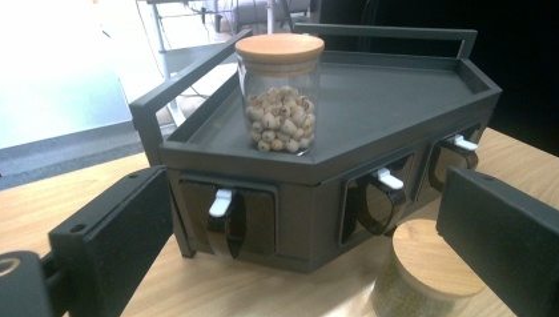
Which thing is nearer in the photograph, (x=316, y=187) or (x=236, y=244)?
(x=316, y=187)

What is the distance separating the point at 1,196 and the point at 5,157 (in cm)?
141.3

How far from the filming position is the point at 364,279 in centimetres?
29.3

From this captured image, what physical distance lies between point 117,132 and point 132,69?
26.70 inches

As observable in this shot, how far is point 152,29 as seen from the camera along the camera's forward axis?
1525 millimetres

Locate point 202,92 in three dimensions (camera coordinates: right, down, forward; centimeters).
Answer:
(-56.3, -48.6, 212.7)

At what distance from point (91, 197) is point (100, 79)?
136.1 centimetres

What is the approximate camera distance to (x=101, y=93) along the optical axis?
1.518 metres

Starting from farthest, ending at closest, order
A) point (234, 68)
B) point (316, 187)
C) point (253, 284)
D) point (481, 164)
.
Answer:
point (234, 68) → point (481, 164) → point (253, 284) → point (316, 187)

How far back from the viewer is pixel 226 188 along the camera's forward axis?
22.8 cm

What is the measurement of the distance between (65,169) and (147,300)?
4.762 ft

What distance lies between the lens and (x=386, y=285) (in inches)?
9.51

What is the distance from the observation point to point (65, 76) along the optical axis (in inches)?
54.63

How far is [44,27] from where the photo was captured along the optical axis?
1253mm

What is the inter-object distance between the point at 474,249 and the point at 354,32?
40.7 centimetres

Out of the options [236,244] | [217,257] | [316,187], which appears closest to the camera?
[316,187]

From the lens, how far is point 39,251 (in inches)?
12.41

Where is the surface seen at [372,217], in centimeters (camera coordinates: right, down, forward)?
(8.5, 5.5, 26.6)

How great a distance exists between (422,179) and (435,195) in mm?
74

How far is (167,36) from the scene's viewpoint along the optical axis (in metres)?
1.968

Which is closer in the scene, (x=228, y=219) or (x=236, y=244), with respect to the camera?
(x=228, y=219)

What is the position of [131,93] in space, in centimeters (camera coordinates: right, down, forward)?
(-110.8, -48.2, 214.7)

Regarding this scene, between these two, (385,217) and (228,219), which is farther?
(385,217)
